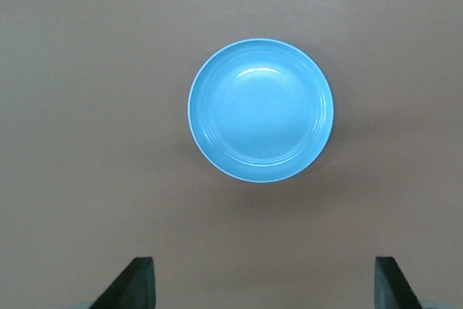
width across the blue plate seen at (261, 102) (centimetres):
19.6
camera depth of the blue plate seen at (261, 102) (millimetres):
524
